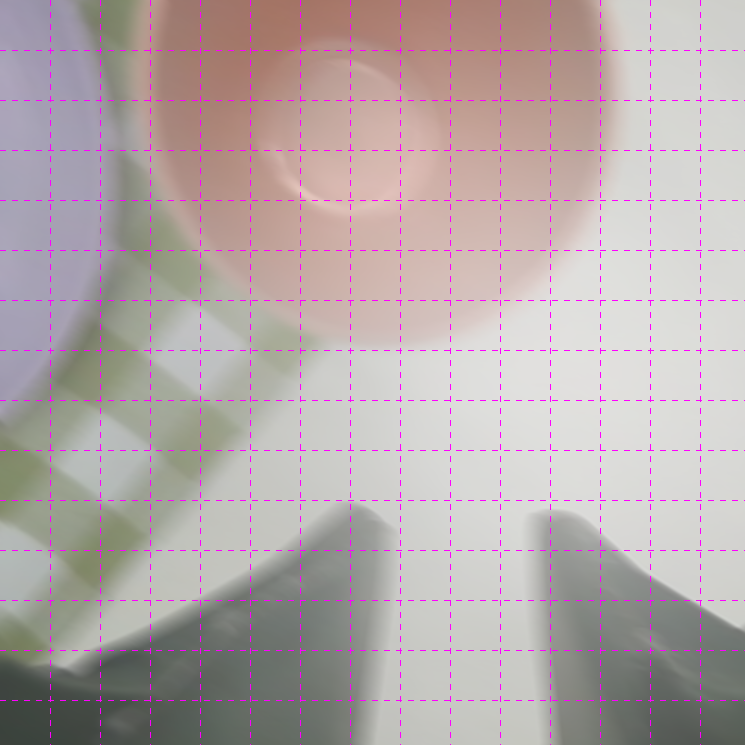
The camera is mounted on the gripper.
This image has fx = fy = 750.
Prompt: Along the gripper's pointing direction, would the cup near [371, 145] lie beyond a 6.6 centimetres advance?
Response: yes

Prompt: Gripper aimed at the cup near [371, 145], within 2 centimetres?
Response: no

